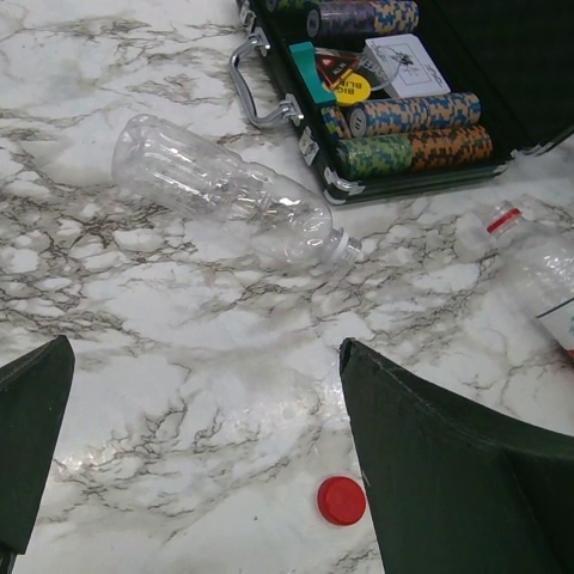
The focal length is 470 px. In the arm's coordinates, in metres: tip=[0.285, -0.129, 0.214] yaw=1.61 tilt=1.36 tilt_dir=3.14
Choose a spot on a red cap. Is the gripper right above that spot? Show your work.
Red cap: pixel (340, 495)
Going straight down, the gripper lands at: (162, 451)
Offset right in the picture: about 0.123 m
Offset up in the picture: about -0.028 m
Picture right, in the arm's axes = (cos(yaw), sin(yaw)) = (cos(1.61), sin(1.61)) = (-0.039, 0.999)
Picture up, in the arm's axes = (-sin(yaw), cos(yaw)) = (-0.999, -0.039)
Move = offset right * picture right + offset up * picture up = 0.123 * (-0.039, 0.999) + (-0.028) * (-0.999, -0.039) = (0.023, 0.124) m
Goal = tip + move = (0.285, -0.129) + (0.023, 0.124) = (0.308, -0.005) m
Distance to move = sqrt(0.023^2 + 0.124^2) = 0.126 m
Lined up (within 0.02 m)? 0.126 >= 0.02, so no
